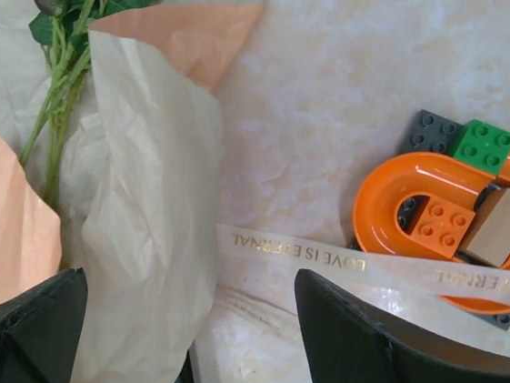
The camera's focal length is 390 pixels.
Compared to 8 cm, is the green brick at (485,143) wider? No
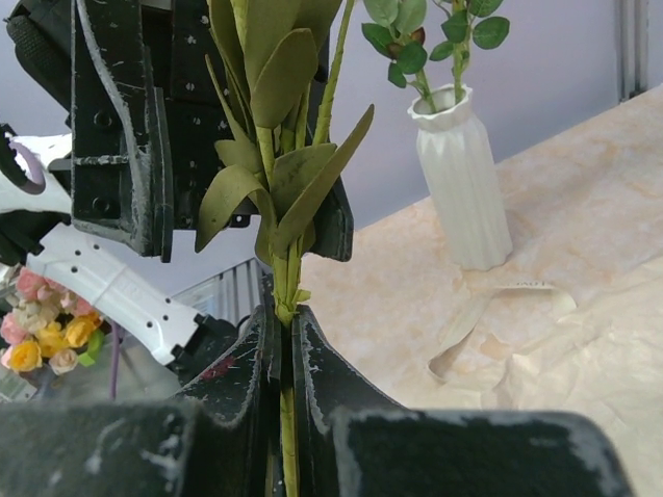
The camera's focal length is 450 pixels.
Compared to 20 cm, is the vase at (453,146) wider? No
